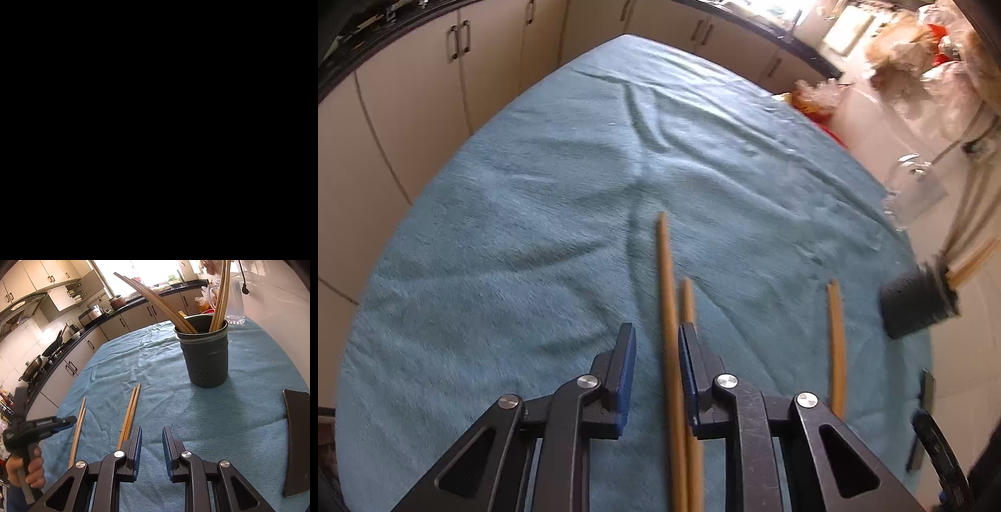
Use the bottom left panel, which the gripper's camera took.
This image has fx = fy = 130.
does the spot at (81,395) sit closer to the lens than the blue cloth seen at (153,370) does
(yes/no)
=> No.
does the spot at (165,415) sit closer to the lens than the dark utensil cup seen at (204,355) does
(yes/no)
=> No.
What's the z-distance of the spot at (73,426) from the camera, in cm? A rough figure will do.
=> 26 centimeters from the camera.
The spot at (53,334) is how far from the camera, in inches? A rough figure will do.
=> It's 49 inches away.
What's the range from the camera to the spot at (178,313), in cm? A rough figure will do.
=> Looks like 17 centimeters.
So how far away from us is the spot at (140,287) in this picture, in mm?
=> About 149 millimeters from the camera.
